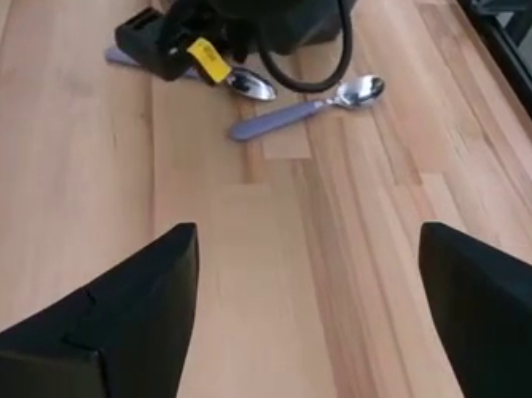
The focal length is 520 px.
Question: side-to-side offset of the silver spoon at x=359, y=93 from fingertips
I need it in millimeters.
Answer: 77 right

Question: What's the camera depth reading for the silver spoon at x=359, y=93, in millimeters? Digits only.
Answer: 516

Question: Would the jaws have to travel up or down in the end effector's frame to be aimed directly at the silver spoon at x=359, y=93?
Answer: down

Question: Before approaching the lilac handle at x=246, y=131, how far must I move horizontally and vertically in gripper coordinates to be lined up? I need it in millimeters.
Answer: 32 left, 88 down

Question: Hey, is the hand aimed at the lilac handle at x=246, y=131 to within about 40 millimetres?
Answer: Nope

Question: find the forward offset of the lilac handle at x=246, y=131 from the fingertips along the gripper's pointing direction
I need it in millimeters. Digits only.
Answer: 339

